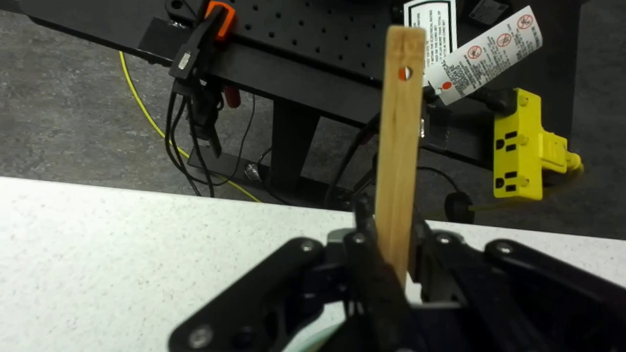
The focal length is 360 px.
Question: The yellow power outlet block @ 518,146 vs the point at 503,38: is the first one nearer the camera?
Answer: no

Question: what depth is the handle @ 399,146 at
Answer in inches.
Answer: 5.2 inches

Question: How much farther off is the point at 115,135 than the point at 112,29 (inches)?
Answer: 30.6 inches

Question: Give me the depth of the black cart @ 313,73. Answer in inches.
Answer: 14.9 inches

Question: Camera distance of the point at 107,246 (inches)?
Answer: 11.0 inches

